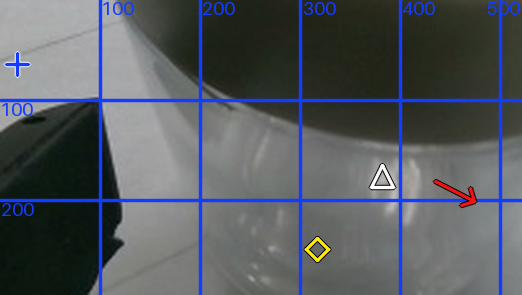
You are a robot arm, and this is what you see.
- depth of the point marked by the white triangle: 15.8 centimetres
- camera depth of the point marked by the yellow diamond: 14.6 centimetres
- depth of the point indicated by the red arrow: 15.1 centimetres
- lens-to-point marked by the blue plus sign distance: 19.0 centimetres
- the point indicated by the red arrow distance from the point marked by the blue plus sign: 15.4 centimetres
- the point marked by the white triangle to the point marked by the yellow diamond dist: 3.1 centimetres
